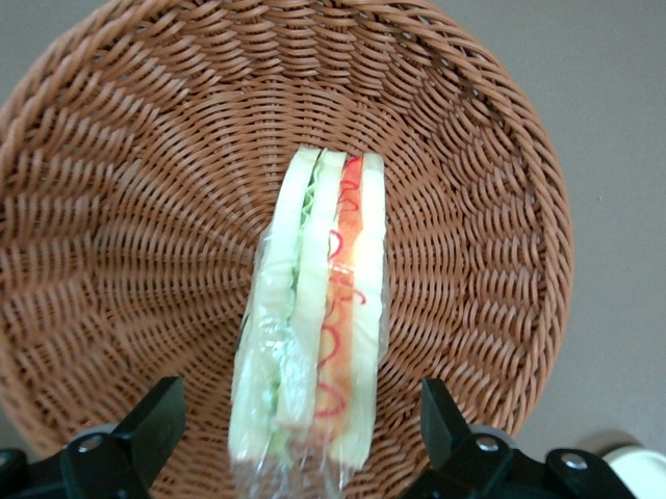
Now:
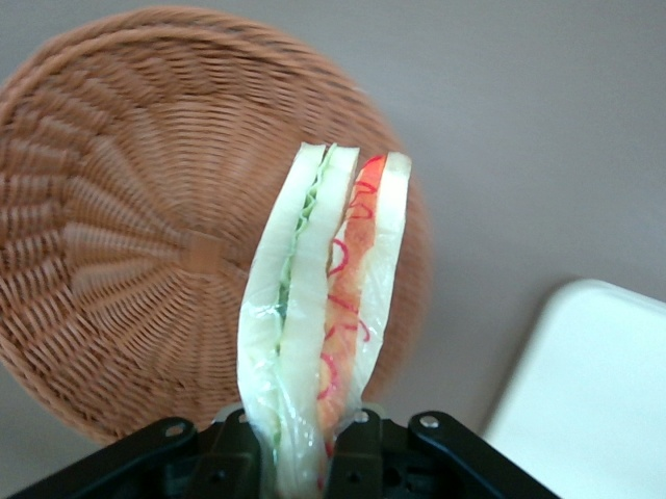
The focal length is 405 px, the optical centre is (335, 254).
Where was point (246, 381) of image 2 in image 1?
moved
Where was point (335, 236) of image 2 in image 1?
moved
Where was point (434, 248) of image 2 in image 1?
hidden
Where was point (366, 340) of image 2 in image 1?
moved
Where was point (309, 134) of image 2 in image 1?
[455, 188]
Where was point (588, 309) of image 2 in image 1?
[635, 474]
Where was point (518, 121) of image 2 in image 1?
[641, 261]
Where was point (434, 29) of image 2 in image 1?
[602, 142]
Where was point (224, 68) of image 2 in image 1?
[416, 81]
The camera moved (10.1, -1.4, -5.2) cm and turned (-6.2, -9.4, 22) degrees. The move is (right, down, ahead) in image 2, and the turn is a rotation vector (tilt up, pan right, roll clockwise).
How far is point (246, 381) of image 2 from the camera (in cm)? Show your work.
Match in image 1: it moved, so can't triangulate
Depth ≈ 11.5 cm
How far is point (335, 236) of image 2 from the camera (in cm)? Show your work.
Match in image 1: it moved, so can't triangulate
Depth ≈ 13.2 cm
